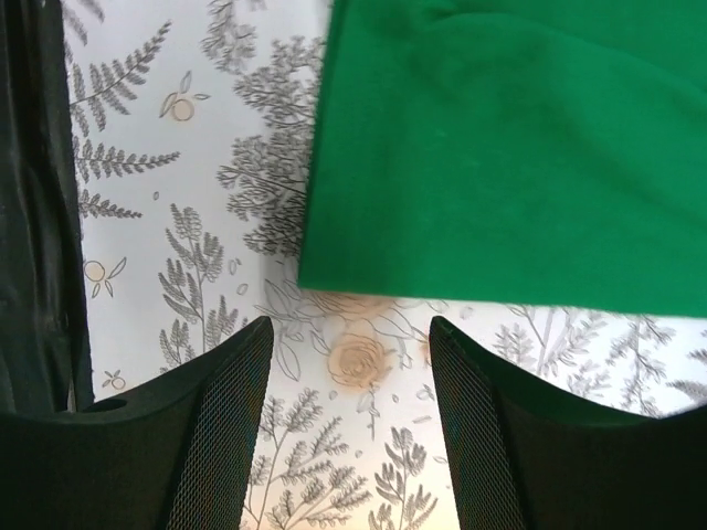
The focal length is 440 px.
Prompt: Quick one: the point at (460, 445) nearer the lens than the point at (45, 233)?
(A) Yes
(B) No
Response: (A) Yes

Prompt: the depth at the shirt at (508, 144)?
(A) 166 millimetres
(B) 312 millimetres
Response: (A) 166 millimetres

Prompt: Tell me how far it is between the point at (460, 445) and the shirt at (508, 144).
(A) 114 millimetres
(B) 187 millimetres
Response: (A) 114 millimetres

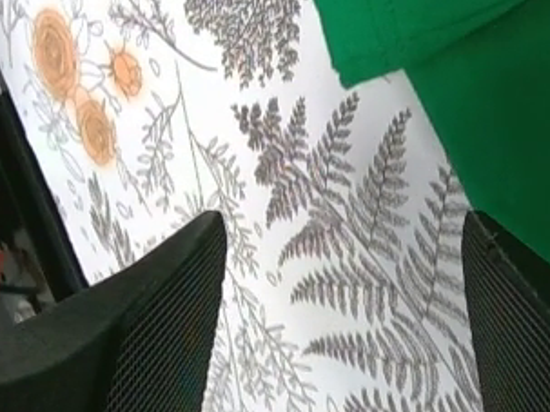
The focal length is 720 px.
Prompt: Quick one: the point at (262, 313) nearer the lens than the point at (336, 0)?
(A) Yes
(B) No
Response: (B) No

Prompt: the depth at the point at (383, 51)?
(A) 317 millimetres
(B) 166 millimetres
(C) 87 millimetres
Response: (B) 166 millimetres

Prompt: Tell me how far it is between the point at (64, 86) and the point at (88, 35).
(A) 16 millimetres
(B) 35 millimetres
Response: (B) 35 millimetres

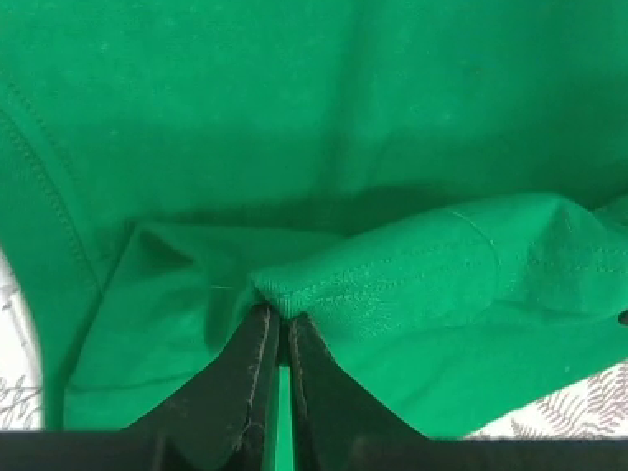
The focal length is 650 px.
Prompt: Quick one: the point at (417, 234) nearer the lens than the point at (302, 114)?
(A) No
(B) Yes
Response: (B) Yes

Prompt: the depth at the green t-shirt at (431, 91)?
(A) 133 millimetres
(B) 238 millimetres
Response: (B) 238 millimetres

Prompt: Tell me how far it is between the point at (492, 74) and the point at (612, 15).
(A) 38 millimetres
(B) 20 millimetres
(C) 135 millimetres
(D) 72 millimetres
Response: (D) 72 millimetres

